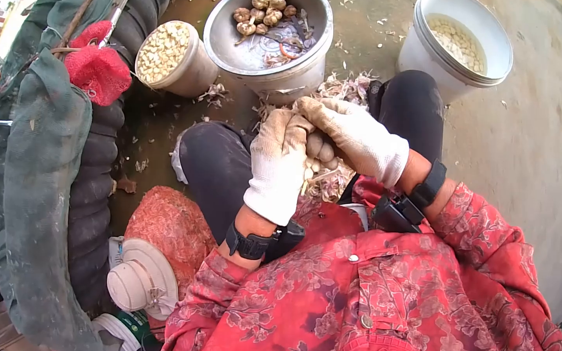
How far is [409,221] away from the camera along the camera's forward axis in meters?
0.245

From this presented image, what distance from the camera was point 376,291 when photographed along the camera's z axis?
6.89 inches

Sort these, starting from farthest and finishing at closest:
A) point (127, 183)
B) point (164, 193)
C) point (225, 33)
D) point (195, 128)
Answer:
point (127, 183) > point (164, 193) > point (225, 33) > point (195, 128)

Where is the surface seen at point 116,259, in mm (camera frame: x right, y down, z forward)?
(-831, 400, 949)

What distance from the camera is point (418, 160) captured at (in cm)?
24.1

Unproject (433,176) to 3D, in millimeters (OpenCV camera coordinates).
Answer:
(168, -2, 229)

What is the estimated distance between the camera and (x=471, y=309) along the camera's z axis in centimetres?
14.0

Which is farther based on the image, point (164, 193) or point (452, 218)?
point (164, 193)

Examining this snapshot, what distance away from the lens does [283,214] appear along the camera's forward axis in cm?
27.5

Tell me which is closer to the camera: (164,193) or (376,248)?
(376,248)

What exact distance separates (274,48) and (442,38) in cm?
58.5

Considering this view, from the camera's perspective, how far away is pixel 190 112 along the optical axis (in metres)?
0.941

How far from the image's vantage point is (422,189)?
9.23 inches

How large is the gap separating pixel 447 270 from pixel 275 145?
0.232m

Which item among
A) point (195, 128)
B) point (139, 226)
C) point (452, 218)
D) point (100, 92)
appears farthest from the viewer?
point (139, 226)

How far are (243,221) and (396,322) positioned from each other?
19.6 cm

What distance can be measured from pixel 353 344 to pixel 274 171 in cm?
18.2

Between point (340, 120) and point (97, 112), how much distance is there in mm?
742

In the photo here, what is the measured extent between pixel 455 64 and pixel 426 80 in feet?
0.794

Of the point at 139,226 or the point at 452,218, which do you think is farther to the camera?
the point at 139,226

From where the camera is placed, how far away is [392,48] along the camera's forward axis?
82.0 cm

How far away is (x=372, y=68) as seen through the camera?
82.4 cm

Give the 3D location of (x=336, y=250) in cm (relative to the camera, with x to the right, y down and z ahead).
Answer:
(6.0, 8.1, 24.7)
